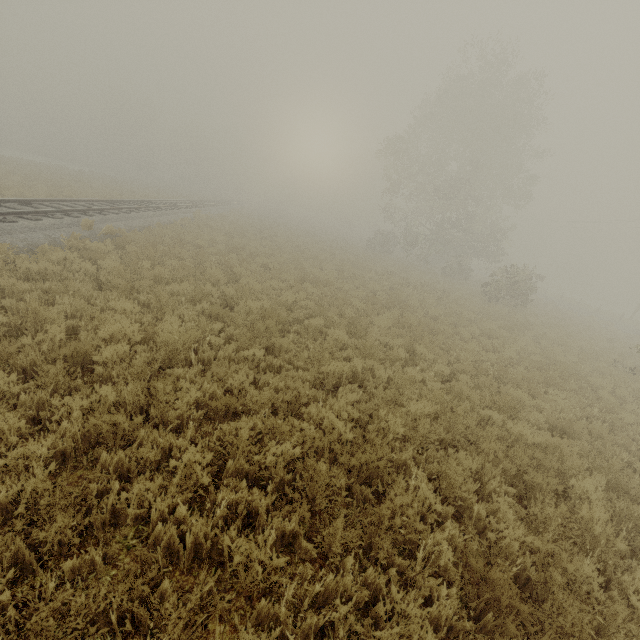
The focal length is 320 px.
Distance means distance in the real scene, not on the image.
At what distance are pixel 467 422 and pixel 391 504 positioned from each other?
10.8 ft

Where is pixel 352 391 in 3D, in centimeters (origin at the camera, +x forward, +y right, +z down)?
(675, 69, 151)

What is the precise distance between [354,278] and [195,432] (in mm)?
13642

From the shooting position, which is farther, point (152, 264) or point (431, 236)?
point (431, 236)

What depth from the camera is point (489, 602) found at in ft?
10.6

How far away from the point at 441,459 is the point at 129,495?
4516 mm

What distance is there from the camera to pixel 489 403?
7.04m

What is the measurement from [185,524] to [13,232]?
36.2 ft

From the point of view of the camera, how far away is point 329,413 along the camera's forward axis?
4.90 metres

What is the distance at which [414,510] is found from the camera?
148 inches

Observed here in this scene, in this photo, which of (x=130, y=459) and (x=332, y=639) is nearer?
(x=332, y=639)

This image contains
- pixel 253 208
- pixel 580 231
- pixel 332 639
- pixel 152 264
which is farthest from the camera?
pixel 580 231

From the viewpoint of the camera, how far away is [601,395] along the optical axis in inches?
377

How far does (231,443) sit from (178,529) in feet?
5.05

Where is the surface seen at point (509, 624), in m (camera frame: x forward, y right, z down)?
(2.95, 1.75, 2.81)

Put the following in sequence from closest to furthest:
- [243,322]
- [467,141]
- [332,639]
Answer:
[332,639] < [243,322] < [467,141]

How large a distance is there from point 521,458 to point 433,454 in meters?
1.32

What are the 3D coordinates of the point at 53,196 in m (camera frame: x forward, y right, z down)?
(16.94, -14.11, -6.54)

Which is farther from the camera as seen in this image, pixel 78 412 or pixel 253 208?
pixel 253 208

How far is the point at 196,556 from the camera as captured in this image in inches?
128

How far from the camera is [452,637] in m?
3.13

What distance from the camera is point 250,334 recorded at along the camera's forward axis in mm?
6910
